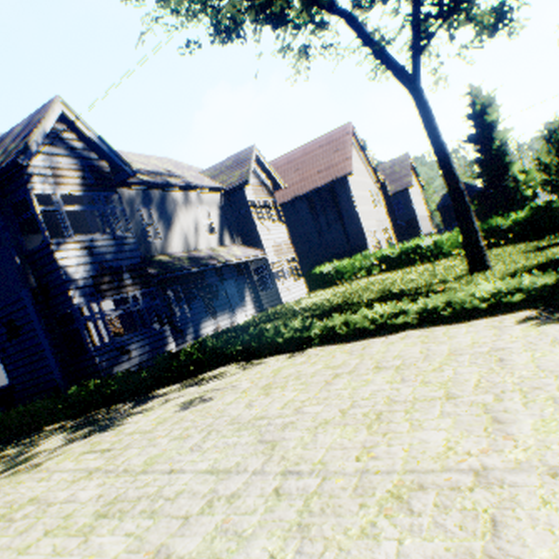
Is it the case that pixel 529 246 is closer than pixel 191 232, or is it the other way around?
pixel 191 232

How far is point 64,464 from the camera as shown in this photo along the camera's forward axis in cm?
817

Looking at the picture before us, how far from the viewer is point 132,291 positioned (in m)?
18.0

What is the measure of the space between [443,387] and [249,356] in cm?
792

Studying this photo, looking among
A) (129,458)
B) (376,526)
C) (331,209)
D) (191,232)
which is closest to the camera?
(376,526)

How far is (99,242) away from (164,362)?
204 inches

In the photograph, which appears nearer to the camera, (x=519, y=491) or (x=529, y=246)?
(x=519, y=491)

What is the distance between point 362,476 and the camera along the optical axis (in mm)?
5216

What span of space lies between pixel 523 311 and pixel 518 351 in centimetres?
358

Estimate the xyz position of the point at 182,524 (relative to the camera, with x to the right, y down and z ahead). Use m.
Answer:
(-0.97, 2.46, 4.96)

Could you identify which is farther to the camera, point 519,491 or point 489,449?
point 489,449

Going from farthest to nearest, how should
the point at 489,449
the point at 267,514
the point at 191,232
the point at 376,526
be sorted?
the point at 191,232 > the point at 489,449 > the point at 267,514 > the point at 376,526

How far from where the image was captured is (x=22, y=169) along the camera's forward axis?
1506cm

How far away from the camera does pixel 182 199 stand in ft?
83.8

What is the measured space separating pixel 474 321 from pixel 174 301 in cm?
1369

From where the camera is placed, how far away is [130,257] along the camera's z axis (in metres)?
18.6

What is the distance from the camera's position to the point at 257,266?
29558 mm

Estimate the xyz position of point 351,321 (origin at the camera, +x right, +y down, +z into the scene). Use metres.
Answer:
(1.77, 1.14, 13.78)

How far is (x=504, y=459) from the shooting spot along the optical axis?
16.2 ft

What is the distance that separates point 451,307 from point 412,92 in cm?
1197

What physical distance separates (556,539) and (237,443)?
448 centimetres

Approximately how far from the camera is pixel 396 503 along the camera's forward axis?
4.51 metres

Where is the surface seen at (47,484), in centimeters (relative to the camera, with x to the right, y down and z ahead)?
(-345, 304, 728)
